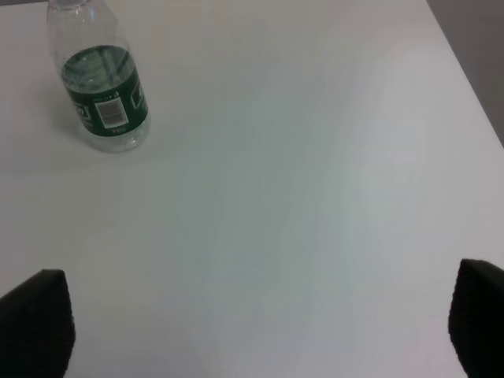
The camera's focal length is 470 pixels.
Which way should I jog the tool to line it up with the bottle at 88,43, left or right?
Left.

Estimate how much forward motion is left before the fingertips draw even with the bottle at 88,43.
27.0 cm.

